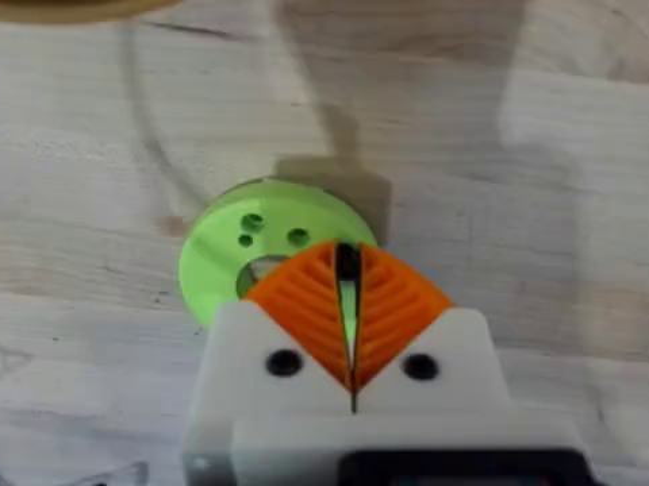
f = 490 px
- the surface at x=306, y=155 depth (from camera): 20.1 centimeters.
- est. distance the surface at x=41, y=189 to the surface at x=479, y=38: 19.0 centimeters.
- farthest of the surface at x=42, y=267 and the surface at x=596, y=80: The surface at x=42, y=267.
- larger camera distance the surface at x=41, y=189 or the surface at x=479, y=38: The surface at x=41, y=189.
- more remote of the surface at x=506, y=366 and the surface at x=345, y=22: The surface at x=506, y=366.
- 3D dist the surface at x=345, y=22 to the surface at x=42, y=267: 18.2 centimeters.
